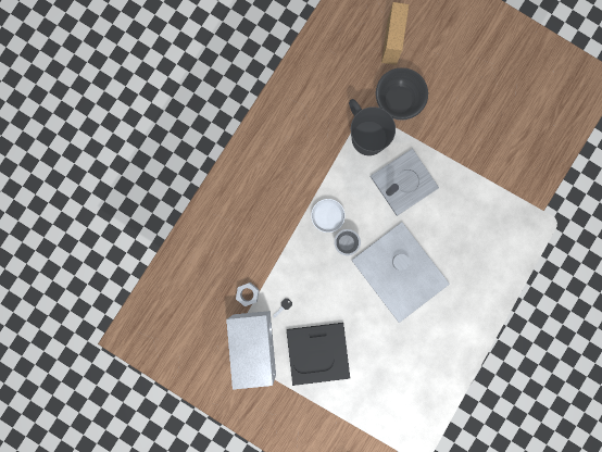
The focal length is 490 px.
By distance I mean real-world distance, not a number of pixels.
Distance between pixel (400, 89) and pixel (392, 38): 9.9 cm
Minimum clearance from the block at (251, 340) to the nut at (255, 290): 1.4 cm
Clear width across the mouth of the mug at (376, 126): 7.8 cm
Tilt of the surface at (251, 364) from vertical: 90°
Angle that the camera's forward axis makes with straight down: 4°
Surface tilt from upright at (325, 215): 90°
